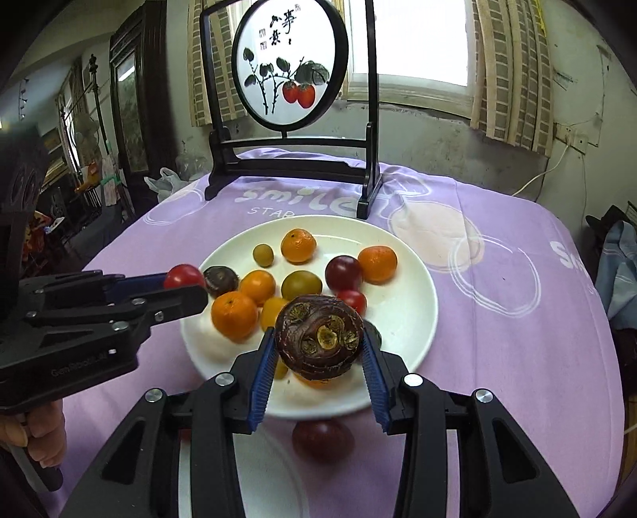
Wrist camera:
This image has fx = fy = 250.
Find the distance between the spot at (x=440, y=180) and the camera. Use a full sentence. The camera is separated from the spot at (x=440, y=180) by 45.1 cm.
i need the depth for the spot at (x=356, y=403)
Use a full sentence. The spot at (x=356, y=403) has a depth from the camera of 14.8 cm.
What's the spatial distance between the spot at (x=492, y=157) and the spot at (x=264, y=430)? Use a full sentence. The vector from the spot at (x=492, y=157) to the spot at (x=264, y=430) has a length of 110.8 cm.
Of the spot at (x=464, y=270) and the spot at (x=178, y=151), which has the smaller depth? Use a full sentence. For the spot at (x=464, y=270) versus the spot at (x=178, y=151), closer to the camera is the spot at (x=464, y=270).
